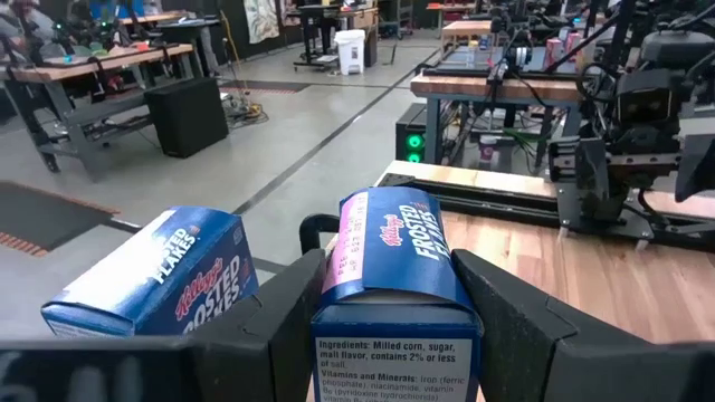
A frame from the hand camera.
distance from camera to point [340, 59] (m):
6.029
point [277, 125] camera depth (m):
3.968
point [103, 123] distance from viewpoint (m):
3.385
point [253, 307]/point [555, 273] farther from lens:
point [555, 273]
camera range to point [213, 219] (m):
0.168
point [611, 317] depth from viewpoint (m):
0.438
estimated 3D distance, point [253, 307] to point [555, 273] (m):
0.539
